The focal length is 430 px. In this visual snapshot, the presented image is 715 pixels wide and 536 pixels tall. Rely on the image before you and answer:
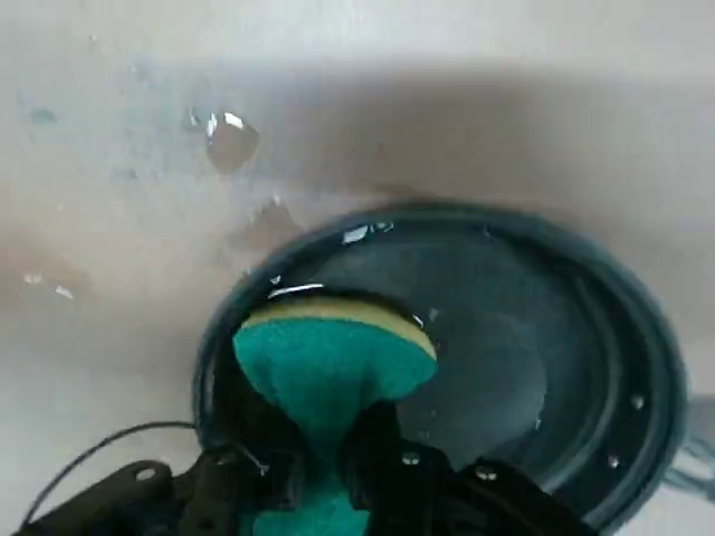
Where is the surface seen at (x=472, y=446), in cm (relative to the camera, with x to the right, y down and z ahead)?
(4.6, 7.3, 18.0)

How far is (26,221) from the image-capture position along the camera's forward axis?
0.156 meters

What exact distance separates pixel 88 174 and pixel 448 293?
0.131m

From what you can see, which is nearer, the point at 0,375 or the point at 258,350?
the point at 258,350

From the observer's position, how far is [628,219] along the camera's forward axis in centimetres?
13.9

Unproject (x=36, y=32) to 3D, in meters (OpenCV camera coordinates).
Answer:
(-0.099, -0.073, 0.131)

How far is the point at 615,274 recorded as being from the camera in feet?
0.407

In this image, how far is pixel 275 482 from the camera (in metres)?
0.108

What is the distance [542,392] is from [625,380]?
0.029 metres

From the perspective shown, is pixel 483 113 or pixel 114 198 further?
pixel 114 198

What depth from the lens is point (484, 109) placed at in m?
0.130

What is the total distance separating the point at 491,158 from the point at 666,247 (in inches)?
2.63

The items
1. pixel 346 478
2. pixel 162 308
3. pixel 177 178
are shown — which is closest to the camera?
pixel 346 478

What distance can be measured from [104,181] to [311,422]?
108 mm

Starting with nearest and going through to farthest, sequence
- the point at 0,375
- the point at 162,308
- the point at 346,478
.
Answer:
the point at 346,478
the point at 162,308
the point at 0,375

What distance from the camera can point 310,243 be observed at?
137mm

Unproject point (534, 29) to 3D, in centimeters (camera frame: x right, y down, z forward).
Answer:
(4.9, -6.8, 12.0)

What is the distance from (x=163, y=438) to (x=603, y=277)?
190 millimetres

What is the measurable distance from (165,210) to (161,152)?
2.0 cm

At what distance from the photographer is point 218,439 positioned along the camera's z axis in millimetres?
157

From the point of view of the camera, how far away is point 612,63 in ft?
0.400

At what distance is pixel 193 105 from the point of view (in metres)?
0.136
